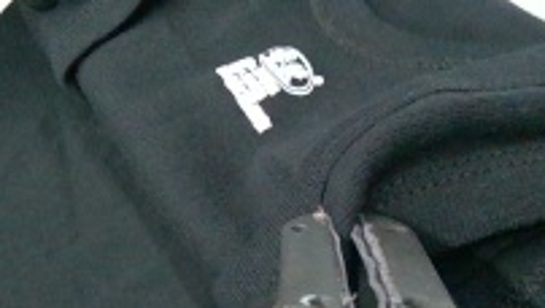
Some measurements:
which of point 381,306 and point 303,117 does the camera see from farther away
The more distant is point 303,117.

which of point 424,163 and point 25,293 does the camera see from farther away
The more distant is point 25,293.

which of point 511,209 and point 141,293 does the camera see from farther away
The more distant is point 141,293.

